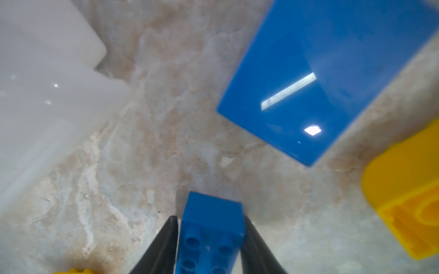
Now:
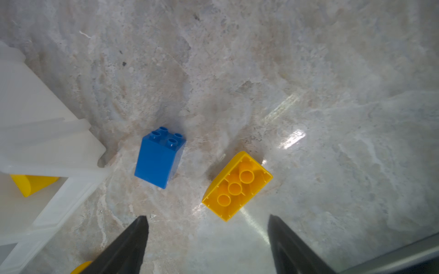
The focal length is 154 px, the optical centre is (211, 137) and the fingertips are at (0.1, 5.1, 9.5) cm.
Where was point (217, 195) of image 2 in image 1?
[423, 200]
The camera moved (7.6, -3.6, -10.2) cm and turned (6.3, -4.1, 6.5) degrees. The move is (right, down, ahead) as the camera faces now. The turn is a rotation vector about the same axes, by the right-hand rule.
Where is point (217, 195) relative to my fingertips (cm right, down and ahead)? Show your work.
Match in image 1: (423, 200)
Lens distortion: small
Without the rotation = (423, 200) rotated by (-6.3, 4.1, -6.5) degrees = (479, 200)
Parallax in x = 479 - 217 = 262 px
Pixels from centre = 479 - 211 = 268 px
Depth = (focal length * move right - pixels from centre * move ahead) / parallax = (154 * 7.6 - 268 * (-10.2)) / 262 = (1170.4 - (-2733.6)) / 262 = 3904 / 262 = 14.9 cm
Right of the camera: about 0.6 cm
Down from the camera: about 5.3 cm
From the fingertips = (right, down, depth) - fingertips = (0.6, 5.3, 14.9) - (0.1, 5.1, 9.5) = (0.5, 0.2, 5.4) cm
Would closing now pinch that exact spot? no
